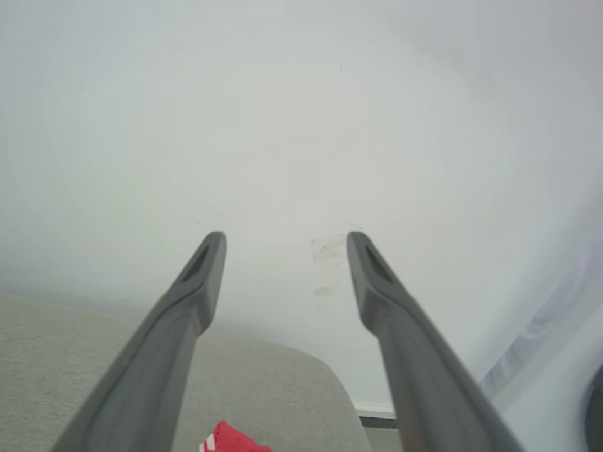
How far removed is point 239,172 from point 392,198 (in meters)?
0.26

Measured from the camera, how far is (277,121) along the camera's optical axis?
44.3 cm

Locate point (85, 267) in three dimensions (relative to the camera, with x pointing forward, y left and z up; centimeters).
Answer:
(48.5, 36.1, -6.9)

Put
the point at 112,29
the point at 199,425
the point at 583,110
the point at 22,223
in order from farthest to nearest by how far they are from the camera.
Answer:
the point at 583,110 > the point at 22,223 > the point at 112,29 > the point at 199,425

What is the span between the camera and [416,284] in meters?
0.60

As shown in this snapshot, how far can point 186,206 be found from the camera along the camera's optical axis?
474mm

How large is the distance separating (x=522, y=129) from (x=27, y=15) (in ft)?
2.37

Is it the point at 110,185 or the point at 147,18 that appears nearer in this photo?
the point at 147,18

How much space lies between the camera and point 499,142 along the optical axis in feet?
1.66

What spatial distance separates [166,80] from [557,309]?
825 millimetres

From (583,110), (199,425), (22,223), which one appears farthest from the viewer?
(583,110)

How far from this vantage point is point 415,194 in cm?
52.3

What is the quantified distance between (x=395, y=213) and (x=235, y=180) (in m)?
0.27

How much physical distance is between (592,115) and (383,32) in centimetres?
38.6

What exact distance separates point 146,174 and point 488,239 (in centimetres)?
60.1

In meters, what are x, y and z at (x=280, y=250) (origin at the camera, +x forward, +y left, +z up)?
(0.528, 0.038, -0.042)

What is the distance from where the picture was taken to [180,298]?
7.7 cm

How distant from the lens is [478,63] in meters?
0.45

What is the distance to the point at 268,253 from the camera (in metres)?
0.53

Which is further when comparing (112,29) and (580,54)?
(580,54)

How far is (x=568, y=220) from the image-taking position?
1.919 ft

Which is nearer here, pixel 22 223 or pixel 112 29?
pixel 112 29

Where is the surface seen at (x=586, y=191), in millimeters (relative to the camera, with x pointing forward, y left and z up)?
(564, -517, 63)
